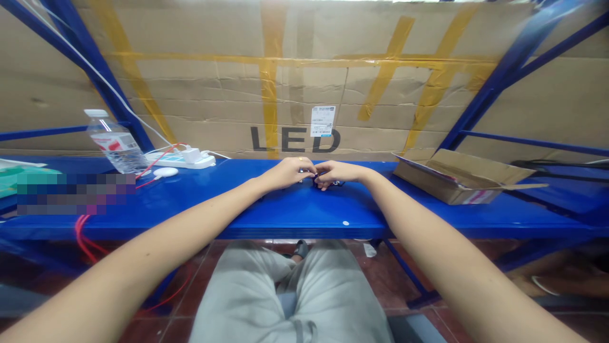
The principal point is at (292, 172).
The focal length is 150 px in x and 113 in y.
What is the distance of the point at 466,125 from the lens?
523 millimetres

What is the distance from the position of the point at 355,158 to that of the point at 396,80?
34.0 centimetres

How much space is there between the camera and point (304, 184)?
41.3 centimetres

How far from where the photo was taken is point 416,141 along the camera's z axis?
1.906 feet

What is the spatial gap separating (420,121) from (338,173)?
46.8cm

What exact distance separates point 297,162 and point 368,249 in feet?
3.762

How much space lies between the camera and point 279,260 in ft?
2.208

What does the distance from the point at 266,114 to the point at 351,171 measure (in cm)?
37.6

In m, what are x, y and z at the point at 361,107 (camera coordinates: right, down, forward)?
(0.222, -0.277, 0.485)

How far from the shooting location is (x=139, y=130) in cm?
51.7

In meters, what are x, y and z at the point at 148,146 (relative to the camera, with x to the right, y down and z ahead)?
(-0.527, -0.124, 0.550)

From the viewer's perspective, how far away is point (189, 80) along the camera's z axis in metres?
0.430

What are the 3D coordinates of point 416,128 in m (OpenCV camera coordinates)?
(0.454, -0.209, 0.550)

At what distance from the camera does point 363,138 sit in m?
0.566

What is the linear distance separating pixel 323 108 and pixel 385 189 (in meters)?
0.385

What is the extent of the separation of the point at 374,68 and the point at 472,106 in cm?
37.8

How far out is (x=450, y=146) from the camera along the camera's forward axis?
570 mm

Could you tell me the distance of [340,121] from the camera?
1.688ft

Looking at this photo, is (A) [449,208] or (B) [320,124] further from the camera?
(B) [320,124]
